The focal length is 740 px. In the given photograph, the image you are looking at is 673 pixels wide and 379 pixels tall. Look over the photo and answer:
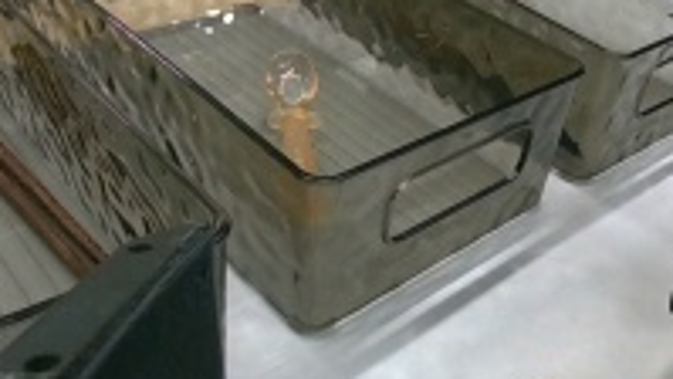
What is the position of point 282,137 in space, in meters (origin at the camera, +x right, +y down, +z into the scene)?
(-0.026, -0.026, 0.376)

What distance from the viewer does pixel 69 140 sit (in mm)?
314

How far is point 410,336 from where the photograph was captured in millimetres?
287

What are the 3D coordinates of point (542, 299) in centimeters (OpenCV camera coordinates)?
(8.9, 4.7, 30.7)

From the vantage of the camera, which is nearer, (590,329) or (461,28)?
(590,329)

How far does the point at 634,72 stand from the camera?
340mm

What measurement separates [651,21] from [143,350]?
0.464 m

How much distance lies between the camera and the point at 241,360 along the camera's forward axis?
0.902 feet

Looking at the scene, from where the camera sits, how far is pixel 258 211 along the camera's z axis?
273 millimetres

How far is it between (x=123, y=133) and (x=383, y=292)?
4.57 inches

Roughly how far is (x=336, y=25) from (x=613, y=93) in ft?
0.590

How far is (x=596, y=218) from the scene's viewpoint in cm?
35.4

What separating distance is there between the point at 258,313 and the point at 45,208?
0.102 metres

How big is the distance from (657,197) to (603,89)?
0.073m

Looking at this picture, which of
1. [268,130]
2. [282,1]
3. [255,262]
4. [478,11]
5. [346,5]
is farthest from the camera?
[282,1]

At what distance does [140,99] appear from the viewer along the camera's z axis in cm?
32.0

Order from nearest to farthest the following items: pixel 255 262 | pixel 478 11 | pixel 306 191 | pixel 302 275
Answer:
pixel 306 191, pixel 302 275, pixel 255 262, pixel 478 11

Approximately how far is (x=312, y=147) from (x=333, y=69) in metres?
0.091

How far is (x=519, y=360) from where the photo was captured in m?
0.279

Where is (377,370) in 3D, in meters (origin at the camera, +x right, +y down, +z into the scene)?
(0.016, 0.068, 0.274)

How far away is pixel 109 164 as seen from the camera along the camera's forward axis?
0.924ft

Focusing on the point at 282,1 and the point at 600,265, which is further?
the point at 282,1

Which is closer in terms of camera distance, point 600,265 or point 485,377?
point 485,377
